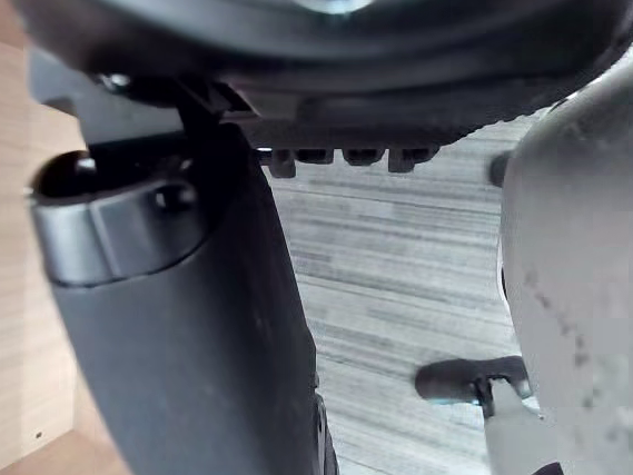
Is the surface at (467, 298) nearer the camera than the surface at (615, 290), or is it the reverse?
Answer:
the surface at (615, 290)
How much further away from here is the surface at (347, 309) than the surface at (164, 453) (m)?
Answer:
0.556 meters
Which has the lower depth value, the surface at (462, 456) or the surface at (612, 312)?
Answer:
the surface at (612, 312)
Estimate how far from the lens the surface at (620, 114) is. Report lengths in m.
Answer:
0.090 meters
